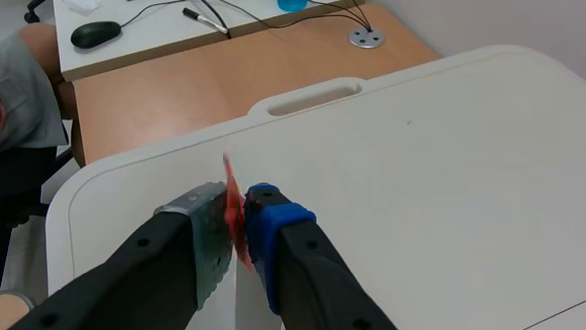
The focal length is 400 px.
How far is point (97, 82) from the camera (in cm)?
78.3
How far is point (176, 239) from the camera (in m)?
0.094
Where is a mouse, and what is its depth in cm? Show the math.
Position in the image: (87, 35)
Endpoints: (72, 43), (117, 23)
Span in the image = √((117 - 72)² + (43 - 23)²) = 49 px
Real span ≈ 10.4 cm
Distance from the camera = focal length × real span / span in the image = 400 × 10.4 / 49 = 84.9 cm
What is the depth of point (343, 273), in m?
0.079
